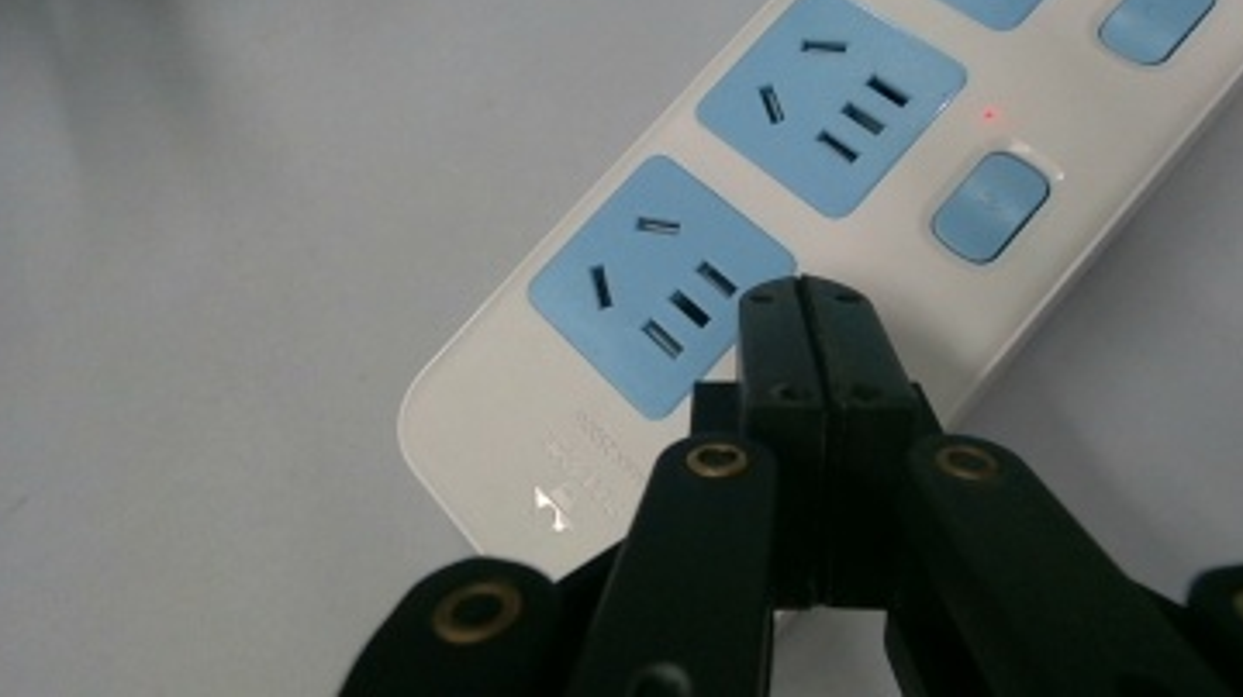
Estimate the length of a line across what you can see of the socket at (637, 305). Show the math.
Physical size: about 3.3 cm
Edge pixels: (588, 359), (729, 207)
Size in the image = sqrt((729 - 588)^2 + (359 - 207)^2) = 207 px
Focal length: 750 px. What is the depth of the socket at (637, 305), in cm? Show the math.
Depth = focal length * physical size / size in the image = 750 * 3.3 / 207 = 12.0 cm
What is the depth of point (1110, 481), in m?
0.124
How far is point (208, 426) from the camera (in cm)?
16.8
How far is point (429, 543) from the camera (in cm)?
14.7
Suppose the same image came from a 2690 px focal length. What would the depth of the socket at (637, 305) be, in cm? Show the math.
Depth = focal length * physical size / size in the image = 2690 * 3.3 / 207 = 42.9 cm
